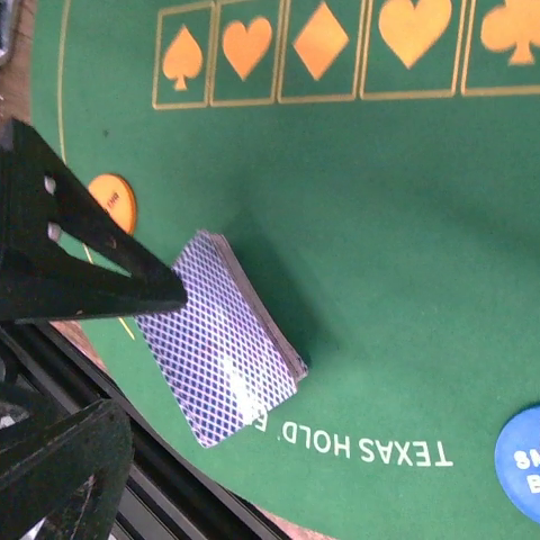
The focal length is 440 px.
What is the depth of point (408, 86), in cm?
18.9
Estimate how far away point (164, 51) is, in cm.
25.6
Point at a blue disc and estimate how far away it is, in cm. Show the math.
Position in the image: (518, 450)
Opposite edges: (520, 412), (528, 517)
Size in pixels = √((528 − 520)² + (517 − 412)²) = 105 px
Physical size ≈ 4.0 cm
Distance from the camera = focal length × physical size ÷ size in pixels = 440 × 4.0 ÷ 105 = 16.8 cm
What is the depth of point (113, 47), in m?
0.277
